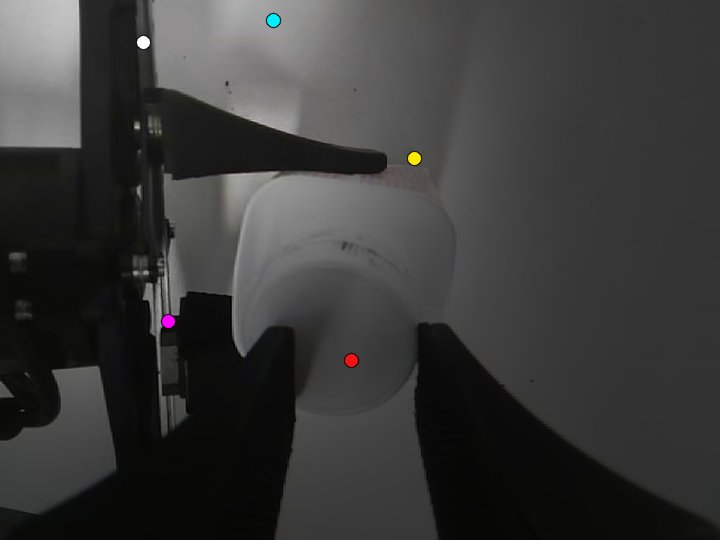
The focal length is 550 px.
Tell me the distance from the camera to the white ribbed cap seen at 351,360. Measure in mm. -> 119 mm
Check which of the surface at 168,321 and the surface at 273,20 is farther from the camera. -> The surface at 273,20
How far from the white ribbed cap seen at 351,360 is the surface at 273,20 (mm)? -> 151 mm
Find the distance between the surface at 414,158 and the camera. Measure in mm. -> 228 mm
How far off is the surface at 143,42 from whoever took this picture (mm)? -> 162 mm
